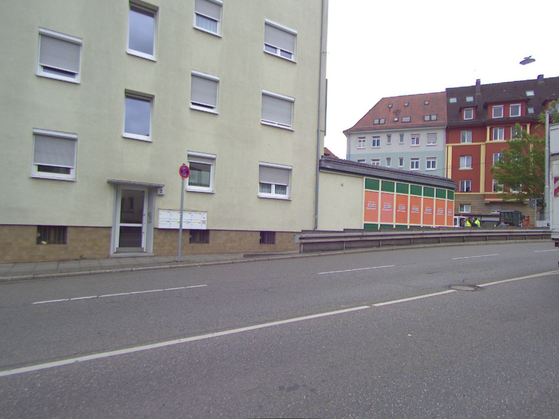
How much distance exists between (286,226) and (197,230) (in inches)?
147

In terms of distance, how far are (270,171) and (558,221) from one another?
986 cm

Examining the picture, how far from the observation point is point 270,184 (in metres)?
14.7

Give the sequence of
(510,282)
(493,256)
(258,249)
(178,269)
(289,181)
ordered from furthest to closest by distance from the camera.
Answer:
(289,181)
(258,249)
(493,256)
(178,269)
(510,282)

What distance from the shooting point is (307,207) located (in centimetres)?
1545

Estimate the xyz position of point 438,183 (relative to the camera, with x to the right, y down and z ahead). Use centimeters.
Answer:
(963, -149, 2066)

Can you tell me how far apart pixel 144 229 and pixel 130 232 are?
1.67 meters

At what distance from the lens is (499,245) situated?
1578 centimetres

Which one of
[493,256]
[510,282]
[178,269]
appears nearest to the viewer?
[510,282]

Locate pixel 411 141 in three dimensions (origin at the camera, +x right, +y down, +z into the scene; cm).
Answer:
(2061, -1026, 5351)

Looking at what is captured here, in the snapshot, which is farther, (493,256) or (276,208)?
(276,208)

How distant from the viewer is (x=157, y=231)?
39.6ft

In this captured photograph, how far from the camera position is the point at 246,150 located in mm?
13851

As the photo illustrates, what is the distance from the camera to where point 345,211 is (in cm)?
1671

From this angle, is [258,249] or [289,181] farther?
[289,181]

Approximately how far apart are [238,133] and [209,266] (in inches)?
233

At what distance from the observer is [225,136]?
13379mm

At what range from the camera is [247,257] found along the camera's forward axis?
11.4m

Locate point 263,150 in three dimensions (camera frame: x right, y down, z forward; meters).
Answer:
(-0.66, -2.35, 14.25)

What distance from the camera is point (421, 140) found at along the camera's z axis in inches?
1937

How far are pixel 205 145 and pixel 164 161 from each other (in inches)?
65.7

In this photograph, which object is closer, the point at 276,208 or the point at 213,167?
the point at 213,167

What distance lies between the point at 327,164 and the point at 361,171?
2.35 m
